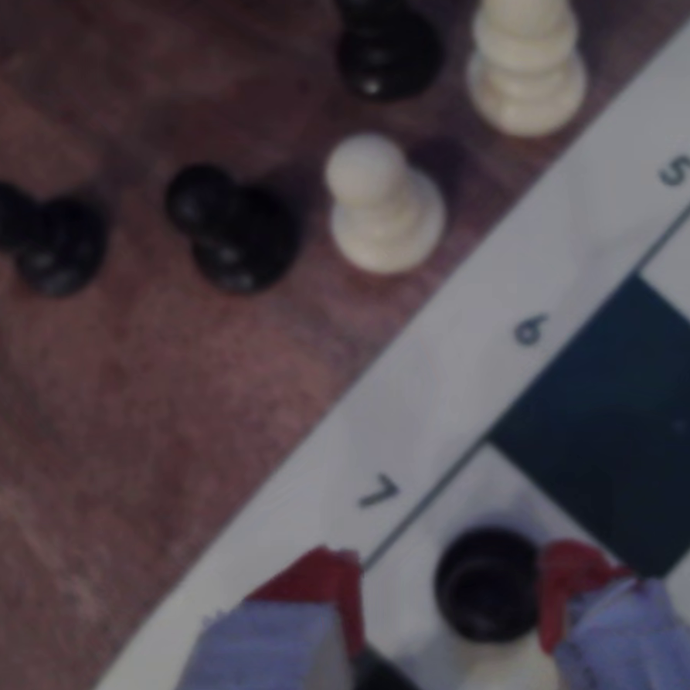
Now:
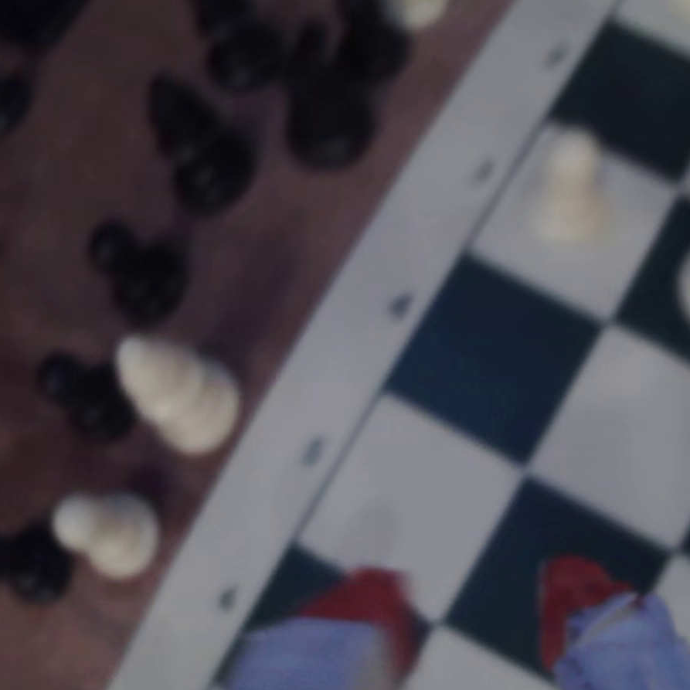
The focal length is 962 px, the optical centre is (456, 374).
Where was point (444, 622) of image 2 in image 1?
out of view
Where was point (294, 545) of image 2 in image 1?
[634, 280]
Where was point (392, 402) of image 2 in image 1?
out of view
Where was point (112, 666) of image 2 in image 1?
[322, 397]
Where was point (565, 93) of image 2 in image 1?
out of view
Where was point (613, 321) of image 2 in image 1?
out of view
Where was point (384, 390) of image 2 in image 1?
out of view
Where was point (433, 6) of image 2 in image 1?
out of view
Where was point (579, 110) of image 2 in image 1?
out of view
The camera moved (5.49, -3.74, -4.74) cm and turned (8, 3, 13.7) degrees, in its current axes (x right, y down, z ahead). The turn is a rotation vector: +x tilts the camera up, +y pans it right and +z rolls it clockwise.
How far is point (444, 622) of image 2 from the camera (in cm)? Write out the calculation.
Same point in image 1: out of view, so can't triangulate
Depth by eye ≈ 20.1 cm
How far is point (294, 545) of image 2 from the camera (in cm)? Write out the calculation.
Same point in image 1: (634, 280)
Lens distortion: small
Corrected for the turn = (634, 280) rotated by (-8, -3, -13.7) degrees = (571, 381)
Shift in x = 571 − 294 = 277 px
Pixels from centre = 571 − 456 = 115 px
Depth = (focal length × move right − pixels from centre × move ahead) / shift = (962 × 5.49 − 115 × (-4.74)) / 277 = (5281.38 − (-545.1)) / 277 = 5826.48 / 277 = 21.0 cm
